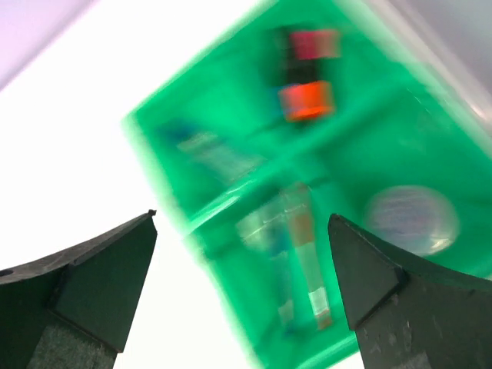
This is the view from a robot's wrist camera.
Lining my fingers up with the green tray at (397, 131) takes a sideways move of 6.0 in right.
Only counting the approach direction, the green tray is forward of the fingertip plane by 6.2 in.
